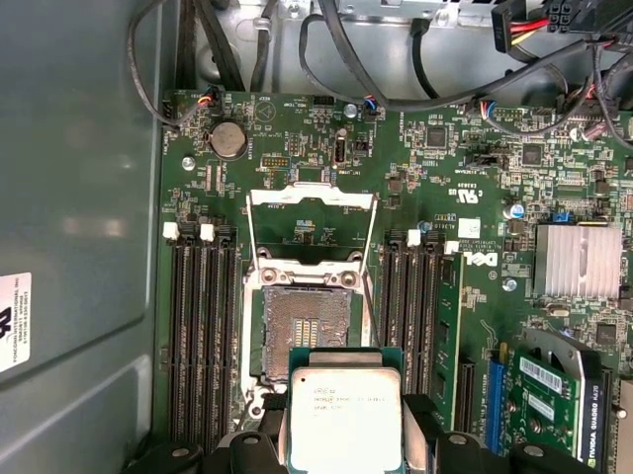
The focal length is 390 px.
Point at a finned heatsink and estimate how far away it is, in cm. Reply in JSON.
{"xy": [578, 263], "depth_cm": 22.1}
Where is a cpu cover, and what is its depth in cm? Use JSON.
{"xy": [312, 195], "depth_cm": 22.6}
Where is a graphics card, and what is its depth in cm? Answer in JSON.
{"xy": [554, 405], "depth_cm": 17.6}
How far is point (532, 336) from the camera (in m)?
0.202
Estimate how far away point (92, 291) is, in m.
0.169
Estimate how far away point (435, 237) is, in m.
0.218
